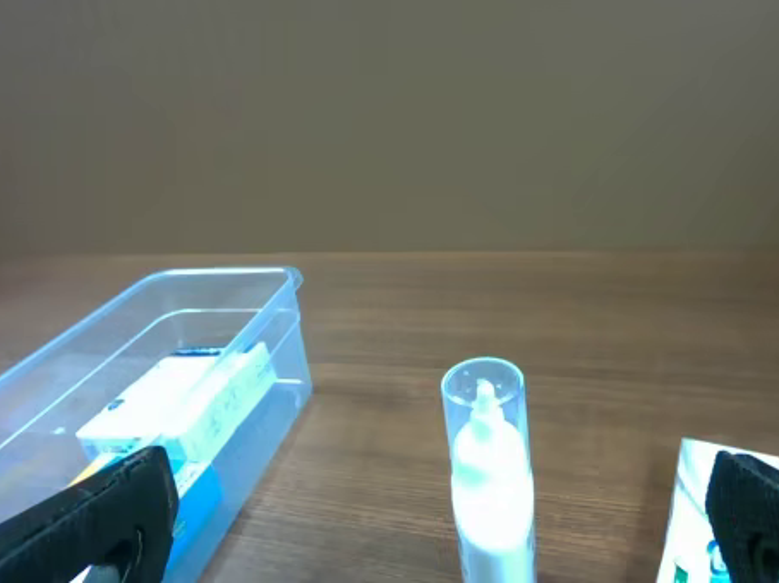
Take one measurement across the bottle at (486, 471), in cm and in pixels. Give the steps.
Physical size ≈ 2.9 cm
Edge pixels: (451, 474), (530, 468)
Size in the image = √((530 - 451)² + (474 - 468)²) = 79 px
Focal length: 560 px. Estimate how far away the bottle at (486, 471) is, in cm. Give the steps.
Depth = focal length × physical size / size in the image = 560 × 2.9 / 79 = 20.6 cm
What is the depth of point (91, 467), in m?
0.334
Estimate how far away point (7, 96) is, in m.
0.679
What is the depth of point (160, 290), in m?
0.411
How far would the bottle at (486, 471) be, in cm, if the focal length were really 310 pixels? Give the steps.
Depth = focal length × physical size / size in the image = 310 × 2.9 / 79 = 11.4 cm
